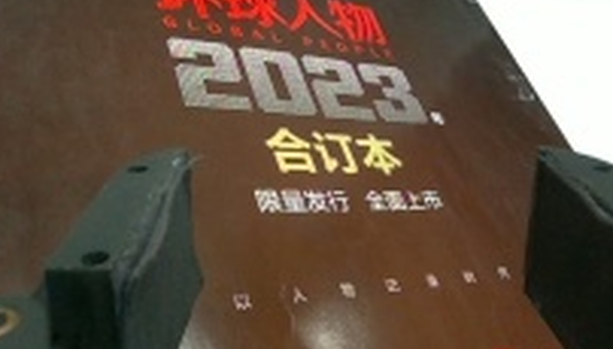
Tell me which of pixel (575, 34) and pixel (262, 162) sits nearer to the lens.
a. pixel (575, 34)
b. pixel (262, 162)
b
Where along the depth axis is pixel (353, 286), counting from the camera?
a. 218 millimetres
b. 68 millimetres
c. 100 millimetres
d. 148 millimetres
d
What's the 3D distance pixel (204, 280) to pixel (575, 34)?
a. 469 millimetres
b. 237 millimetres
b
